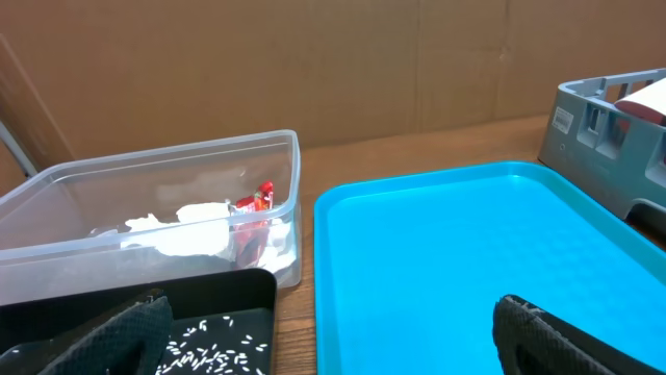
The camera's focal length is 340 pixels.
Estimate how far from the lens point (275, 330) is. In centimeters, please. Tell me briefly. The z-distance from the camera to point (275, 330) is 26.7cm.
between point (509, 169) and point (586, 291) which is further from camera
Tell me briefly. Ranking point (509, 169) and point (586, 291) by depth, the farther comes out as point (509, 169).
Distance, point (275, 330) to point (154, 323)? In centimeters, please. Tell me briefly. In the real scene, point (275, 330) and point (154, 323) are separated by 19.5cm, point to point.
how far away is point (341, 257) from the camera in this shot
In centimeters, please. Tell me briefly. Point (341, 257) lies at roughly 35.2cm from the camera.
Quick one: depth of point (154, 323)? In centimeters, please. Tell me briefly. Looking through the camera, point (154, 323) is about 8.7cm away.
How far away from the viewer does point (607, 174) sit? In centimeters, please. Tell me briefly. Point (607, 174) sits 36.7cm from the camera.
